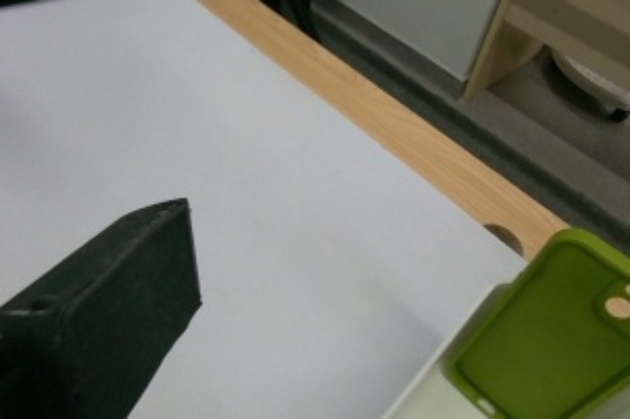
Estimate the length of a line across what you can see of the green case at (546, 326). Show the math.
True size ≈ 7.6 cm
Opposite edges: (508, 288), (613, 392)
Apparent size = √((613 - 508)² + (392 - 288)²) = 148 px
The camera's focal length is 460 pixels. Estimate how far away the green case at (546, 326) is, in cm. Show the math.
Depth = focal length × true size / apparent size = 460 × 7.6 / 148 = 23.6 cm
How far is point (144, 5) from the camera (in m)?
0.557
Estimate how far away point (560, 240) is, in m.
0.227
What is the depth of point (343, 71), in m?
0.577
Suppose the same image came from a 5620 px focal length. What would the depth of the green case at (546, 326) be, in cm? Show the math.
Depth = focal length × true size / apparent size = 5620 × 7.6 / 148 = 288.6 cm
